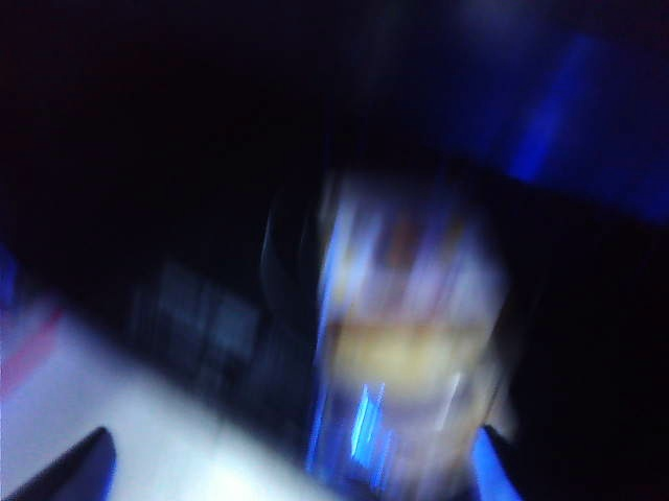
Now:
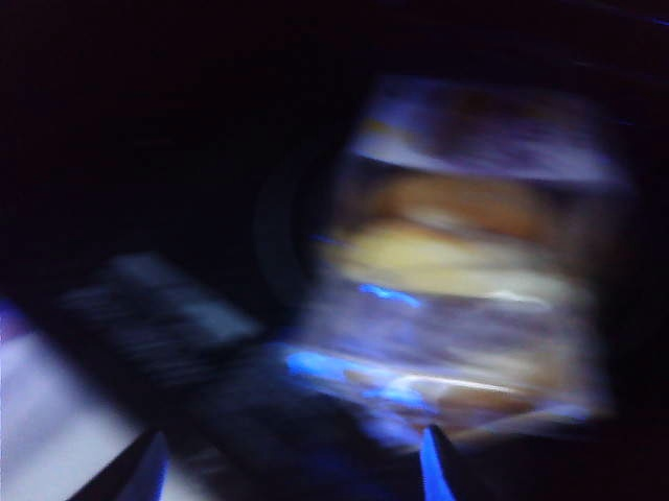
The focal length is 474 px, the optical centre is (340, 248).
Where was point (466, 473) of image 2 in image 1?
on the gripper
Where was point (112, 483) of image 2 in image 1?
on the gripper
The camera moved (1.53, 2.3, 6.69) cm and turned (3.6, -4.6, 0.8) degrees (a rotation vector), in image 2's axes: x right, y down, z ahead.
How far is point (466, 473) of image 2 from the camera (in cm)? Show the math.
Match in image 1: it moves with the camera, so can't triangulate
Depth ≈ 8.4 cm
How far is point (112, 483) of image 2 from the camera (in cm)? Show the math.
Match in image 1: it moves with the camera, so can't triangulate
Depth ≈ 7.8 cm
